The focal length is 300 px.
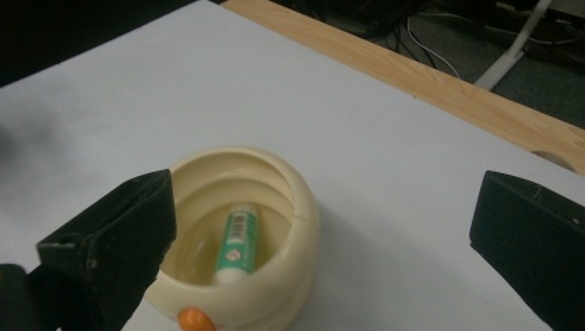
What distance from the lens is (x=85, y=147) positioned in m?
0.318

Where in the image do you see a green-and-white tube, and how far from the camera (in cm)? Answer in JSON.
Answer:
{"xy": [236, 243], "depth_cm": 20.2}

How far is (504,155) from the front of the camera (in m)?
0.300

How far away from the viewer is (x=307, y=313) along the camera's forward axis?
8.52 inches

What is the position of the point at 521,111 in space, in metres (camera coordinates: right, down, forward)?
(0.277, -0.066, 0.366)

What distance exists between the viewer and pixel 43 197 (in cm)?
28.0

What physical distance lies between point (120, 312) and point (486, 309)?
242mm

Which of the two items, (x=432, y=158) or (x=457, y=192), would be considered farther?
(x=432, y=158)

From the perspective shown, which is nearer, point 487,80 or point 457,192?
point 457,192

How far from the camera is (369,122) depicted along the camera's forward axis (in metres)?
0.330

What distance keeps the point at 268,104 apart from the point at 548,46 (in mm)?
1708

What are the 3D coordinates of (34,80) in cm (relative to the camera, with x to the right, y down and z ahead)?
(-33.5, -11.1, 38.9)

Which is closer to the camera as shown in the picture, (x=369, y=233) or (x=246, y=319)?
(x=246, y=319)

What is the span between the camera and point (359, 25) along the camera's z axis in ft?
5.123

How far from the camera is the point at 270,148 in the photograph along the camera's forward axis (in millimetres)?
310

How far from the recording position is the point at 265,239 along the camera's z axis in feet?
0.793

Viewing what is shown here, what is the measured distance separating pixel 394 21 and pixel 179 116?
1.536 m

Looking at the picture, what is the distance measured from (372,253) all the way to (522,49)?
1.654 m

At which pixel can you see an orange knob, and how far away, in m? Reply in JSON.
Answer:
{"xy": [193, 319], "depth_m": 0.132}
